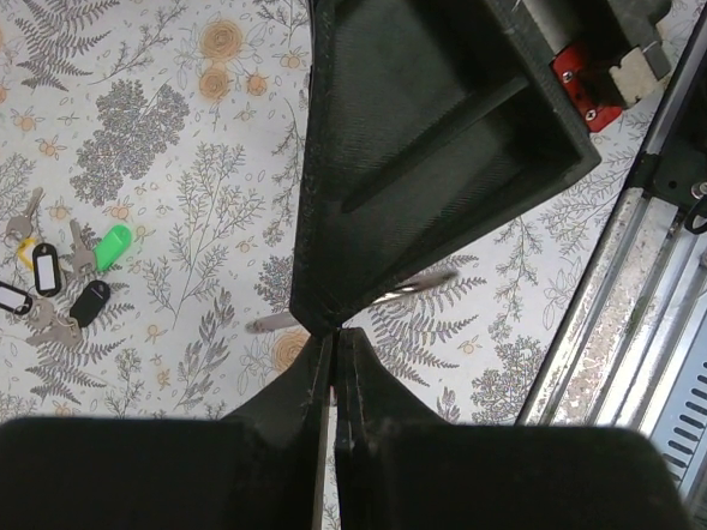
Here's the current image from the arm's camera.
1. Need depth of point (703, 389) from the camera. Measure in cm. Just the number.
35.5
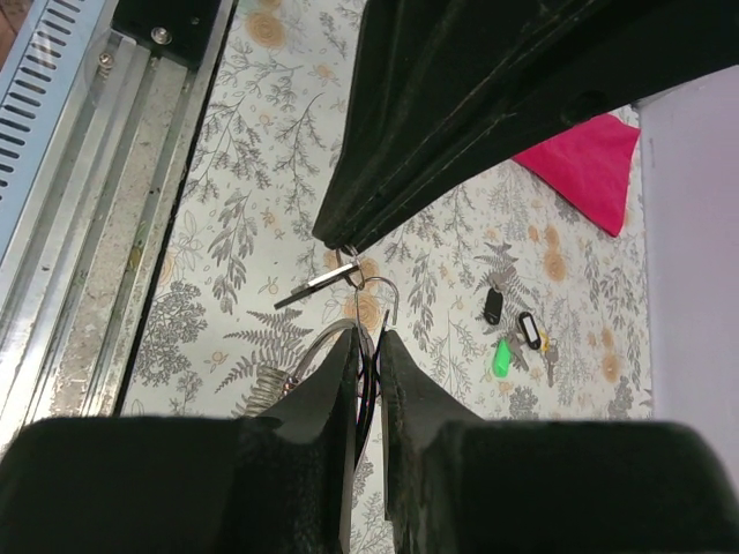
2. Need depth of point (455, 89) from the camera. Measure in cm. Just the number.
10.0
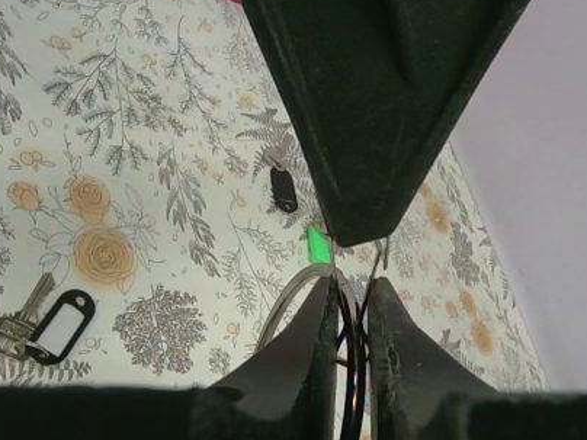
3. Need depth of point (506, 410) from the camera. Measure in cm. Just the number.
3.2
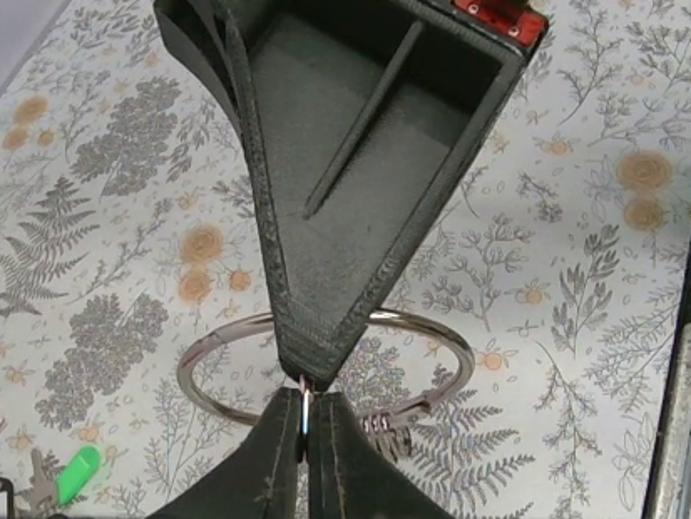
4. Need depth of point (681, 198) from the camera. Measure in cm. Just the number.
49.0
